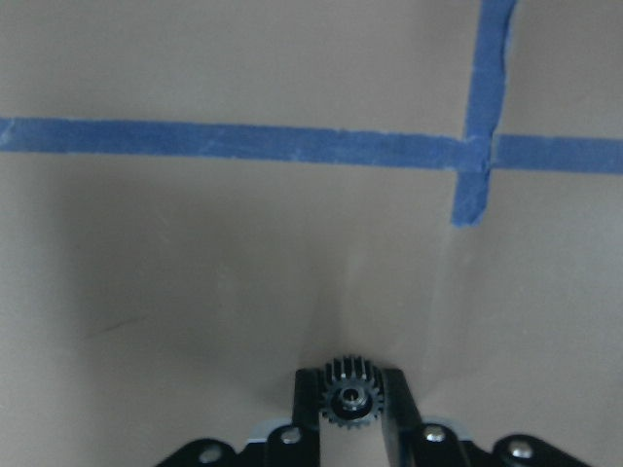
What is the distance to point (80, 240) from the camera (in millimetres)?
143

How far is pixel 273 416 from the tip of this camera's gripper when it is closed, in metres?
0.03

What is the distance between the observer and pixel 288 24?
0.403 feet

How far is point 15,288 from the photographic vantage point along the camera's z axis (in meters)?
0.15

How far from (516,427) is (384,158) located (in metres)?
0.11

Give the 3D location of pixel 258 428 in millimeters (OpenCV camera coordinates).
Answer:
(-20, 69, 161)

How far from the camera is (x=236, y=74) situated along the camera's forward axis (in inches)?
5.00

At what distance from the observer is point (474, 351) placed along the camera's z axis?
15.0 centimetres

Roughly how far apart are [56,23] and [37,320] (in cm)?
9.5

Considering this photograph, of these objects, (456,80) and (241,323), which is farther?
(241,323)

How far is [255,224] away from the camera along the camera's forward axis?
0.14m

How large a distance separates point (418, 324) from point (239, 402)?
0.07 meters

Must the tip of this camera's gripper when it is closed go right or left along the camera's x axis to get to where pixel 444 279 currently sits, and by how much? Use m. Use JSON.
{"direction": "right", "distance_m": 0.029}

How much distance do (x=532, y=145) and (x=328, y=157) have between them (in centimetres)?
5.9

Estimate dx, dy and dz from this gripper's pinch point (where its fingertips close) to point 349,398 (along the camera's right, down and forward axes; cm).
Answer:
(-0.2, -0.9, -2.5)

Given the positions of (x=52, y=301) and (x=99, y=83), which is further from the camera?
(x=52, y=301)

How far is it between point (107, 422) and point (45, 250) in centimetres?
6.7

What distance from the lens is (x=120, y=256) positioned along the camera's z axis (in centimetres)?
14.4

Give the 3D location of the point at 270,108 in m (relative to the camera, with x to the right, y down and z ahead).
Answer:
(-0.013, -0.036, 0.129)

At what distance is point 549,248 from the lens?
13.9 cm

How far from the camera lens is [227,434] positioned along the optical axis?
0.536 ft

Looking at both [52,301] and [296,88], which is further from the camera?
[52,301]

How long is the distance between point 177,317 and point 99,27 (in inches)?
3.54

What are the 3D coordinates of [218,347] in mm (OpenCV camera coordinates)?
(-32, 38, 153)
